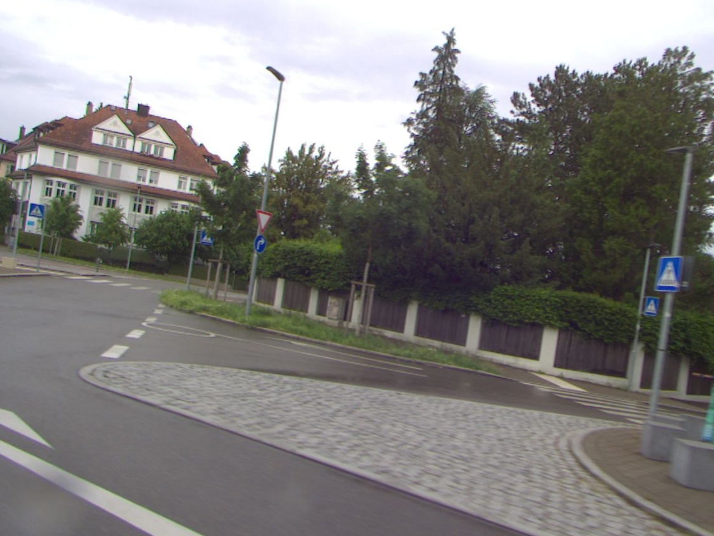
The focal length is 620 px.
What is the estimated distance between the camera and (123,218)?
2618 inches

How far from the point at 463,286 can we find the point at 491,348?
7.89 feet

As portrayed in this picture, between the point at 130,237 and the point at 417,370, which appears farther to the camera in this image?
the point at 130,237

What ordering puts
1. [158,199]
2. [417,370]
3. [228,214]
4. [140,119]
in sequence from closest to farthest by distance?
[417,370], [228,214], [158,199], [140,119]

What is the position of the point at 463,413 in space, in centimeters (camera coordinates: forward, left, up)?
(1013, -177, -232)

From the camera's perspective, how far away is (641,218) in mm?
21385

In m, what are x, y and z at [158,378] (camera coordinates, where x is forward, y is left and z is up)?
(9.08, 2.79, -1.52)

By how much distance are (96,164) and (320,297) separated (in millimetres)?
49937

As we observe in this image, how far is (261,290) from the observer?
3239cm

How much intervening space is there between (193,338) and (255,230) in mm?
10422

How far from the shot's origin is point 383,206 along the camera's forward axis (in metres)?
19.7

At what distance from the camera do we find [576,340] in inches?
833

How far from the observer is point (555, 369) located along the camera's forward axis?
21.3 metres

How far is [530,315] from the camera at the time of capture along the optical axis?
2119 centimetres

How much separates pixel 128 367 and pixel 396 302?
1606 centimetres

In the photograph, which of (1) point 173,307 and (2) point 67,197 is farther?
(2) point 67,197

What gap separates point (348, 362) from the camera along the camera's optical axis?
51.3ft

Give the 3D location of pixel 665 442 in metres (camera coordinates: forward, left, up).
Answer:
(7.88, -4.12, -2.23)

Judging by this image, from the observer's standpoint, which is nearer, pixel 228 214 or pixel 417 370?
pixel 417 370

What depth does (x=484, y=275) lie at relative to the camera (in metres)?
22.6

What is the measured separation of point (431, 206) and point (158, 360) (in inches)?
561

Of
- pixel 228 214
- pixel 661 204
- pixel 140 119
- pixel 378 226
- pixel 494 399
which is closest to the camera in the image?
pixel 494 399

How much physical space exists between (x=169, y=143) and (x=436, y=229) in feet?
183
